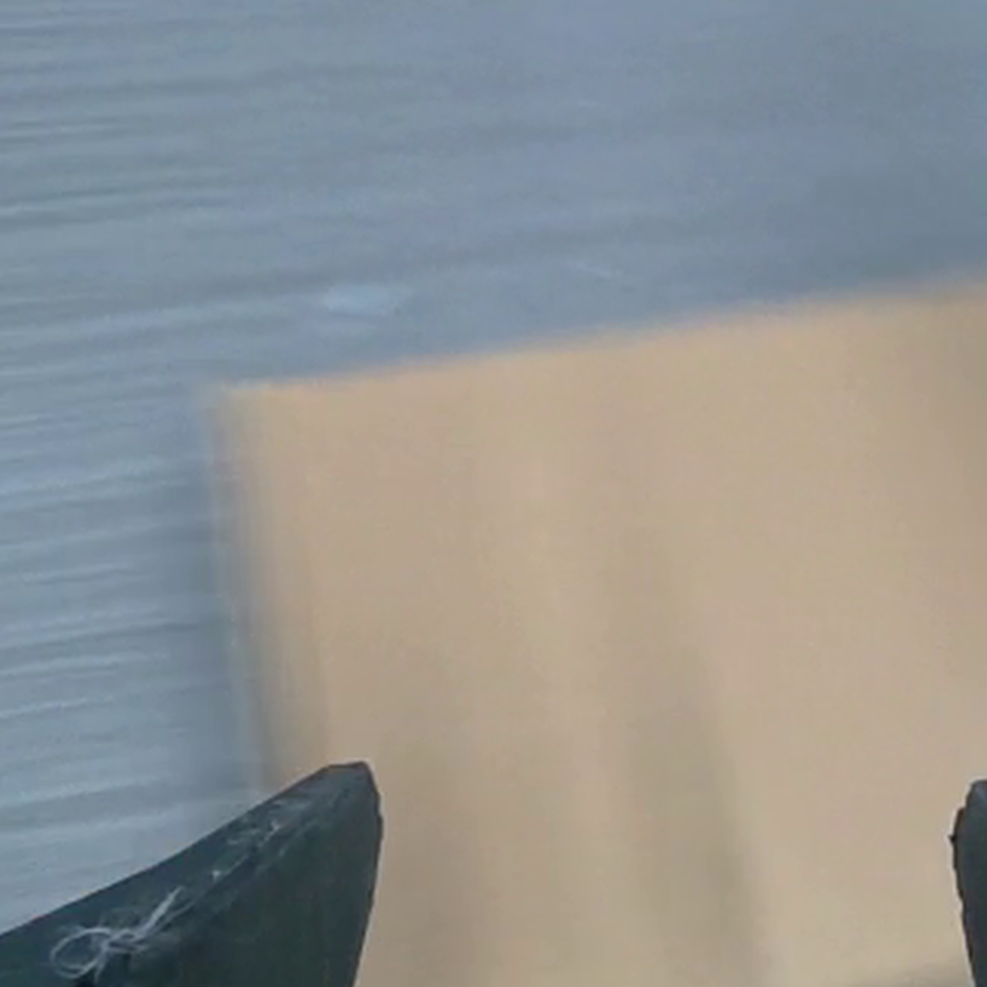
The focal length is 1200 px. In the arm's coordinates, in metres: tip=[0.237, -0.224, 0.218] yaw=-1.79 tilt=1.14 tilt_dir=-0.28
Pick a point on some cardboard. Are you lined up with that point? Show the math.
Cardboard: at (674, 622)
Where the gripper would land if lowered vertically: (577, 869)
Offset right in the image ≈ 0.023 m
Offset up in the image ≈ 0.062 m
Image right, in the arm's axes = (cos(yaw), sin(yaw)) = (cos(-1.79), sin(-1.79)) = (-0.217, -0.976)
Image up, in the arm's axes = (-sin(yaw), cos(yaw)) = (0.976, -0.217)
Move = offset right × image right + offset up × image up = 0.023 × (-0.217, -0.976) + 0.062 × (0.976, -0.217) = (0.056, -0.036) m
New position = tip + move = (0.237, -0.224) + (0.056, -0.036) = (0.293, -0.260) m
Length of the move = √(0.056² + (-0.036)²) = 0.067 m
Lined up (within 0.02 m)? 0.067 ≥ 0.02, so no
